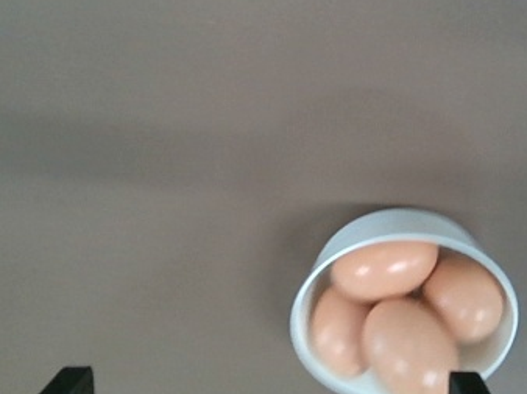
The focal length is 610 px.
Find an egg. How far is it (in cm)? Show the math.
Position in the image: (410, 348)
Edges: (378, 379), (446, 330)
Size in pixels = sqrt((446 - 378)**2 + (379 - 330)**2) = 84 px
Real size ~ 4.2 cm
Distance from the camera = focal length * real size / size in pixels = 610 * 4.2 / 84 = 30.5 cm
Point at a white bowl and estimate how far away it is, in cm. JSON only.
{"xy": [403, 223], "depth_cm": 31.3}
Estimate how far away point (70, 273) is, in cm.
37.2
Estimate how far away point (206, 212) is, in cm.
34.6
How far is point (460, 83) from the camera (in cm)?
30.3
